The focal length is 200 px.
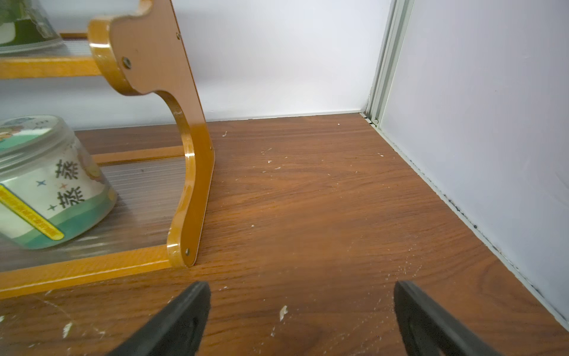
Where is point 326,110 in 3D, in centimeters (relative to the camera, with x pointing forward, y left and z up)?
(48.9, -8.3, 15.7)

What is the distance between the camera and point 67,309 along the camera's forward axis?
0.529 ft

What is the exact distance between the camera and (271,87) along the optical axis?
439 mm

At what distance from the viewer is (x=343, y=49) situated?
41.5cm

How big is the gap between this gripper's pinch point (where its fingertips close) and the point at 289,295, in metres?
0.090

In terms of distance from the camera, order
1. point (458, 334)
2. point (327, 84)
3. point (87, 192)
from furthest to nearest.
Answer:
point (327, 84) → point (87, 192) → point (458, 334)

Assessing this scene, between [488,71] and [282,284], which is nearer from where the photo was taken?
[282,284]

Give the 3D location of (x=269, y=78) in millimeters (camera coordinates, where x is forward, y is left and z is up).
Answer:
(427, 51, 201)

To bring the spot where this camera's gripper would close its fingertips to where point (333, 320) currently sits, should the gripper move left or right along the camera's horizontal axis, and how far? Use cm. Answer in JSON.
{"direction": "right", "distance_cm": 3.3}

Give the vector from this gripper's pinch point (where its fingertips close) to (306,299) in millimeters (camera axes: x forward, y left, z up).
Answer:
(77, -11, -46)

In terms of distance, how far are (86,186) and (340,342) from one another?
272 mm

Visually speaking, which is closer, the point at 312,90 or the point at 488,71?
the point at 488,71

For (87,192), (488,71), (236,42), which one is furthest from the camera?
(236,42)

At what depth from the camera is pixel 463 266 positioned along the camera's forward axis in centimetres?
20.1

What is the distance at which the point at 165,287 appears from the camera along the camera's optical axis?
175 mm

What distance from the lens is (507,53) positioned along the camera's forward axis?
22.9 centimetres

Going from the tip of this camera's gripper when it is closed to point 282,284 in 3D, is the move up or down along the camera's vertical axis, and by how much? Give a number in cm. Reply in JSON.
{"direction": "down", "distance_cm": 3.9}

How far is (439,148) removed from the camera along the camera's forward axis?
1.075 feet

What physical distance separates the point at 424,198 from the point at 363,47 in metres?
0.322

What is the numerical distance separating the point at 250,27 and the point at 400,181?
1.200 ft

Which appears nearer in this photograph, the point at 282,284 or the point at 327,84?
the point at 282,284

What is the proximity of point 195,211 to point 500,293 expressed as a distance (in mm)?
302

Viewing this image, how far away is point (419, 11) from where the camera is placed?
34.2cm

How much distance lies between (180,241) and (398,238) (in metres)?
0.224

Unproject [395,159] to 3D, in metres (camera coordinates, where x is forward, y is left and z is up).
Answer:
(0.339, -0.174, 0.031)

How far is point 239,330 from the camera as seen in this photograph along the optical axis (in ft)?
0.510

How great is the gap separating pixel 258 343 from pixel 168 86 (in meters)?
0.220
